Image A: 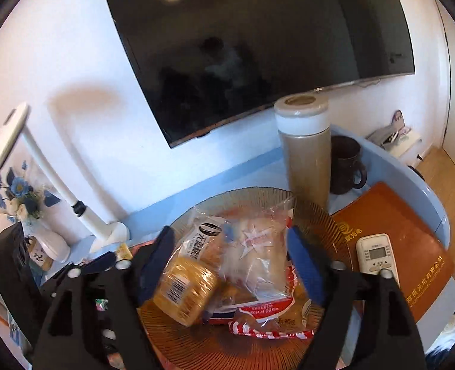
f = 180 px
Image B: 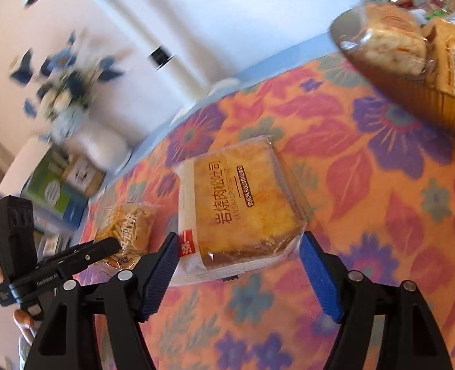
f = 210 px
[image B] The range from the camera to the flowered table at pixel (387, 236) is 10.7 cm.
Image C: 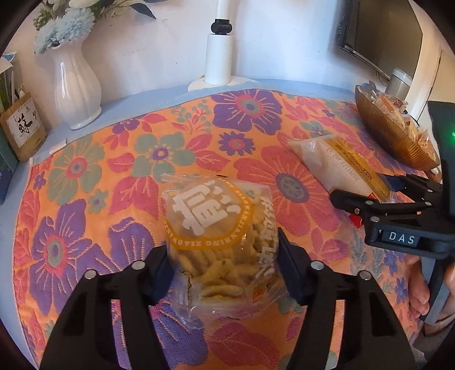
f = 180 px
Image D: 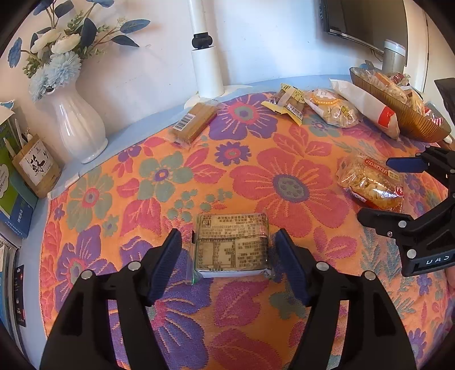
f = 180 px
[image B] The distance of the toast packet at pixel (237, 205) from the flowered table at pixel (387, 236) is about 10.9 cm.
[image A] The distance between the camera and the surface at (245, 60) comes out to 25.8 cm.
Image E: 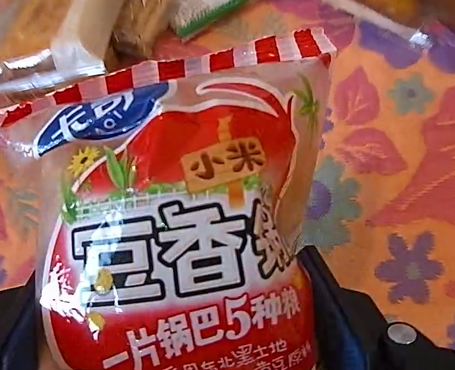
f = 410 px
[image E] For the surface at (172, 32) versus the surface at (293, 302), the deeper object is the surface at (172, 32).
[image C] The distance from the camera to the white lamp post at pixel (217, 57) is 24.5 cm.
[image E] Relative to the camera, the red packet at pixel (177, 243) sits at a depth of 8.2 cm.
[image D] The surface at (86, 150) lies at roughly 24.3 cm from the camera.
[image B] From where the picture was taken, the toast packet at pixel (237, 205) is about 13.9 cm away.
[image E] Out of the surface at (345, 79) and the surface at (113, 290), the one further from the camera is the surface at (345, 79).
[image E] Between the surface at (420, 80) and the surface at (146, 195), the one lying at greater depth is the surface at (420, 80).
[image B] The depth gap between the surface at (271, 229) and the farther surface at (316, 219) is 2.1 cm.
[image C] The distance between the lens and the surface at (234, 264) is 8.2 cm.
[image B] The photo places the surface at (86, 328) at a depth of 5.1 cm.
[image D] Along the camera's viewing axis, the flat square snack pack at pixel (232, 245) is 11.1 cm out.
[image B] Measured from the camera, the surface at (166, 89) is 39.5 cm away.
